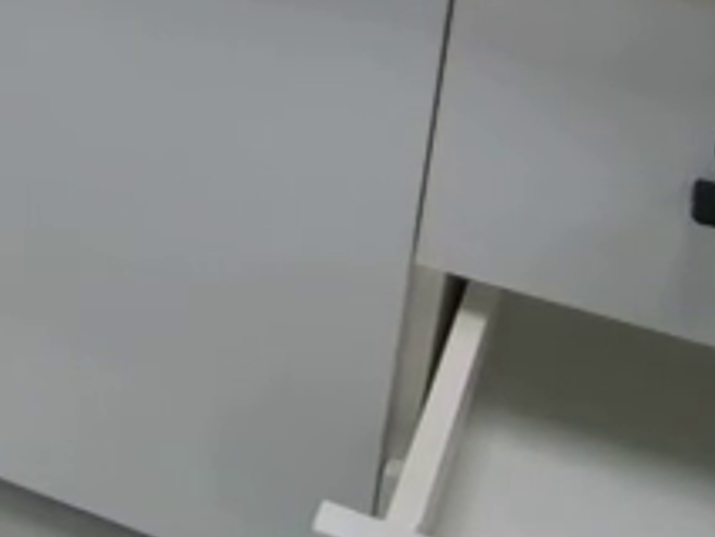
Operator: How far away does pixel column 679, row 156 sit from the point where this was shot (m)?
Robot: 0.557 m
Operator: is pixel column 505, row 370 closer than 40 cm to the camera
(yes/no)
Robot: No
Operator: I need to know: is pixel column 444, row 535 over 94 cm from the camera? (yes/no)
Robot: No
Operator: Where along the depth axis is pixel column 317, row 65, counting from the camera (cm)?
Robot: 57.8 cm
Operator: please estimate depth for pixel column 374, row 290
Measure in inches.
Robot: 26.8 in
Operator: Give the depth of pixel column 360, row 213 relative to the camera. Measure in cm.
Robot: 64.2 cm
